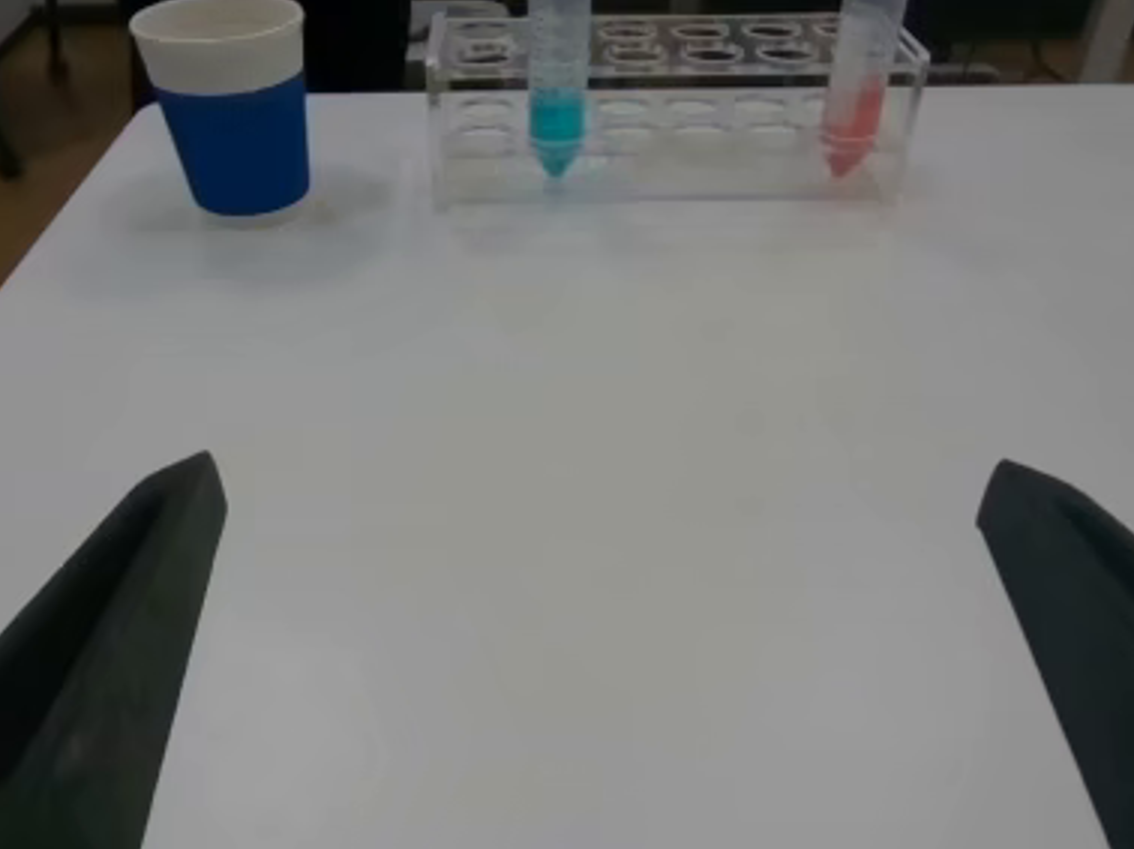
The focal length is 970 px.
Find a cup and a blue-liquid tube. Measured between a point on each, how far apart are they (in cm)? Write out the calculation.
Cup: pixel (220, 40), depth ≈ 40.9 cm
Blue-liquid tube: pixel (553, 37), depth ≈ 44.5 cm
Gap in the image plane ≈ 14.4 cm
Depth gap = 44.5 - 40.9 = 3.6 cm
Distance = √(gap in the image plane² + depth gap²) = √(14.4² + 3.6²) = 14.8 cm
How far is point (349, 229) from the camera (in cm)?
47.9
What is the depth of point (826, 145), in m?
0.487
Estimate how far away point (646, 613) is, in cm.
29.8
